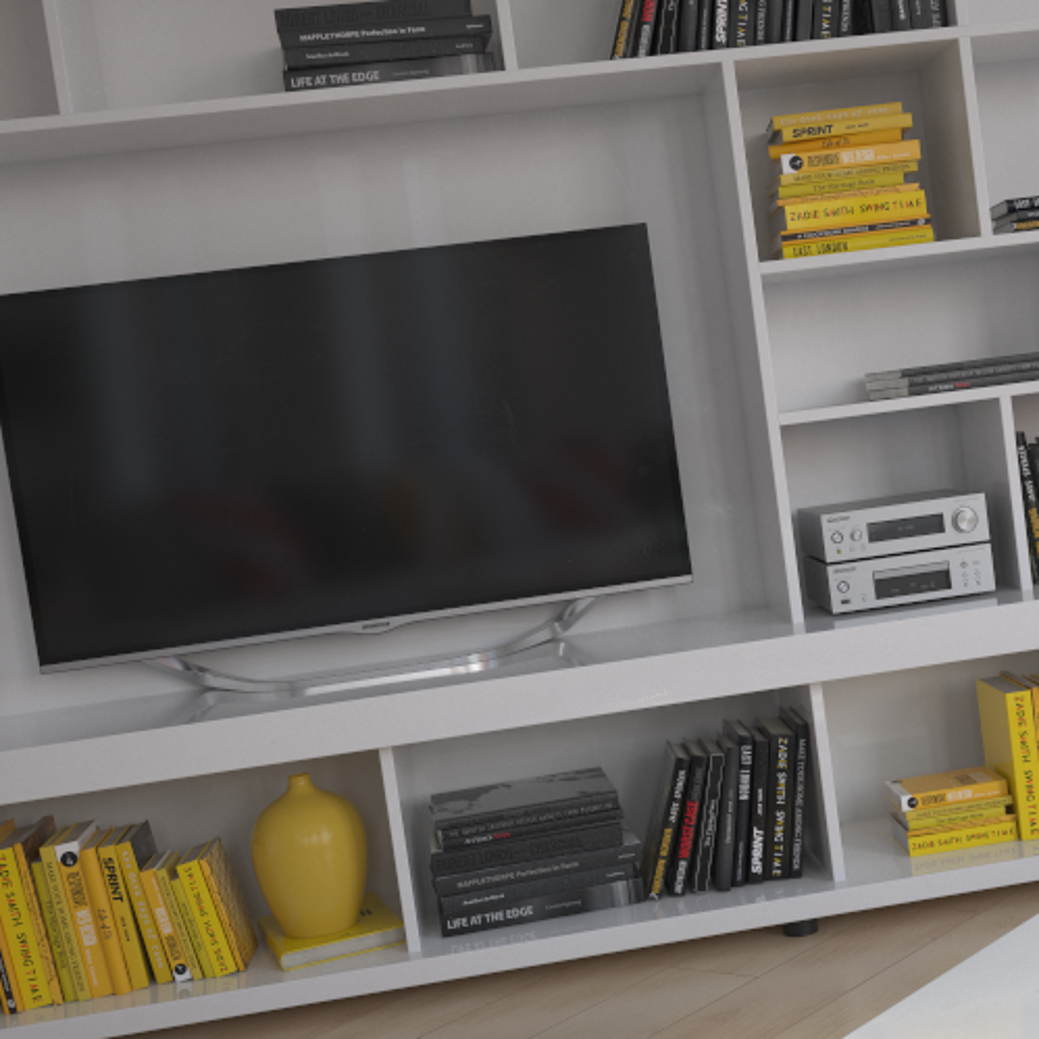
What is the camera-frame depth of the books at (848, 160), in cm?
323.2
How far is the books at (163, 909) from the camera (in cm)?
299.0
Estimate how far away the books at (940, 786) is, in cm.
321.7
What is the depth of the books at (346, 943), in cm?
307.7
